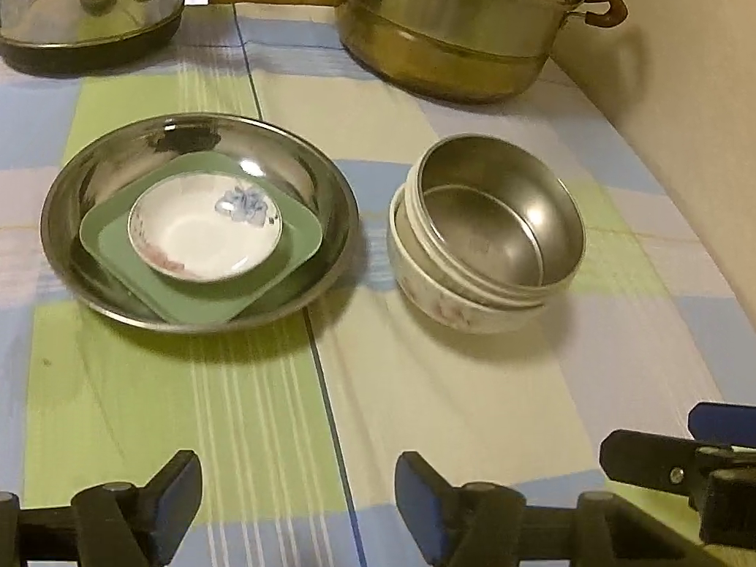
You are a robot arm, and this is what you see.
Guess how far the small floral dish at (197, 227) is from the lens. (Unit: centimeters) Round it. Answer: about 37 centimeters
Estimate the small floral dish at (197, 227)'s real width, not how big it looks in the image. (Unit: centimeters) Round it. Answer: about 10 centimeters
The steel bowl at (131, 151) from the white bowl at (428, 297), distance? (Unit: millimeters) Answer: about 242 millimeters
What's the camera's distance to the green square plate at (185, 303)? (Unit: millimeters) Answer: about 337 millimeters
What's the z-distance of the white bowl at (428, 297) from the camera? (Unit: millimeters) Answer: about 317 millimeters
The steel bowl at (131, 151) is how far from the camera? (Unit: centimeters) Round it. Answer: about 38 centimeters
